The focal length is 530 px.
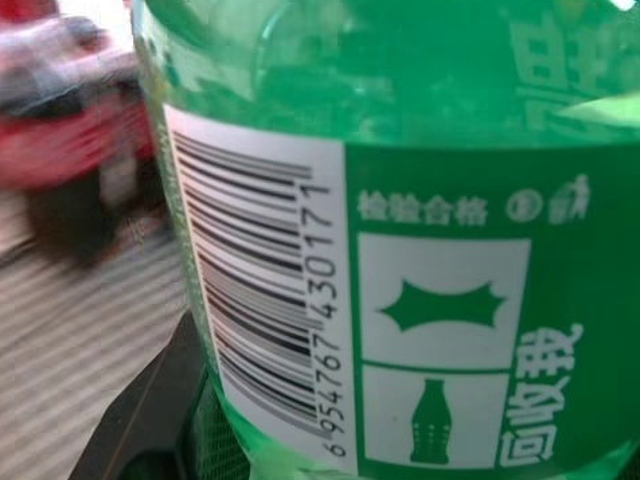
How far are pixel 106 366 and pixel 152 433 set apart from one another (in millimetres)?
236

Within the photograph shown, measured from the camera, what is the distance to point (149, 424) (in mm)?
64

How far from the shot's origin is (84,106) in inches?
10.75

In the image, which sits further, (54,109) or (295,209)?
(54,109)

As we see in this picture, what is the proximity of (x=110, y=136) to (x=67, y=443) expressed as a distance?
15.8 centimetres

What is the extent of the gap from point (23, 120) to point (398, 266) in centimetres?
27.4

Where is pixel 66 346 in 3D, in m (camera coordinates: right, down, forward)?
(-0.134, 0.056, 0.289)

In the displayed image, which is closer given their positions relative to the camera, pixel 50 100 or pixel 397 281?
pixel 397 281

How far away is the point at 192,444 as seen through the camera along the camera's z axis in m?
0.06

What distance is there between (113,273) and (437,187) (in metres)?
0.33

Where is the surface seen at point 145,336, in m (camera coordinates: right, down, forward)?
(-0.093, 0.052, 0.293)

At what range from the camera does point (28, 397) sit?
0.858ft

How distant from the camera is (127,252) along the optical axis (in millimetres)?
354

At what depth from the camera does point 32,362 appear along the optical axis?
0.919 feet

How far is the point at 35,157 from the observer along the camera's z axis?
281 millimetres

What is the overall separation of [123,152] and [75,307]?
0.09 meters

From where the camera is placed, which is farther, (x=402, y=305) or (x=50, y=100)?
(x=50, y=100)

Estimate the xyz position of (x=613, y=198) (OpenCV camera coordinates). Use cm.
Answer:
(2.5, -0.4, 4.3)

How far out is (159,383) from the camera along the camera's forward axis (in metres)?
0.07

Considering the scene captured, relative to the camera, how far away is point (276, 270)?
5.2 cm

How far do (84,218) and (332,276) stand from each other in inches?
11.66
